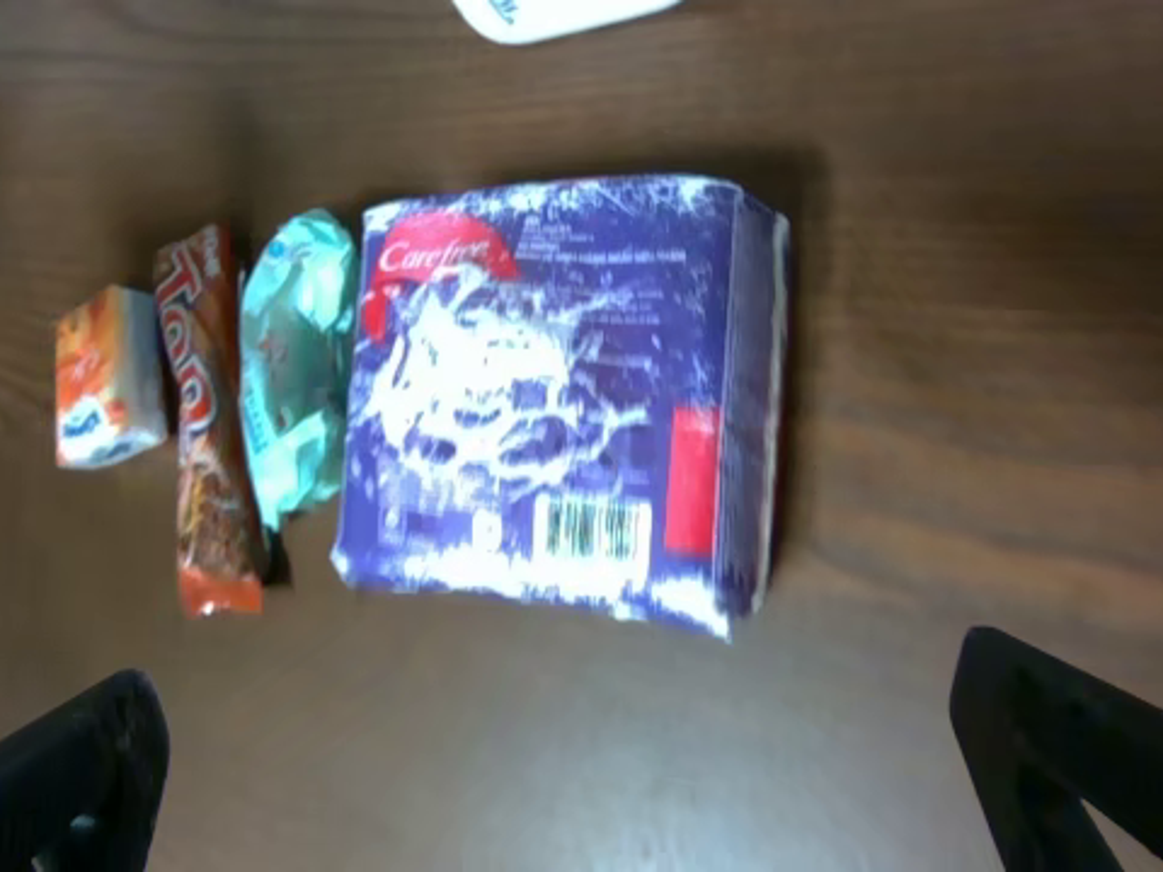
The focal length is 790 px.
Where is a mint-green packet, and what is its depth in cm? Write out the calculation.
Location: (294, 303)
Edge pixels: (280, 530), (304, 213)
Size in the image = sqrt((304 - 280)**2 + (530 - 213)**2) = 318 px
Real size ~ 12.0 cm
Distance from the camera = focal length * real size / size in the image = 790 * 12.0 / 318 = 29.8 cm
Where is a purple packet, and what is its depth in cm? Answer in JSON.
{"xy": [565, 408], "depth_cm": 20.8}
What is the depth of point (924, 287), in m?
0.230
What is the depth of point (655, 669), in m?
0.252
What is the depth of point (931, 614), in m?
0.219
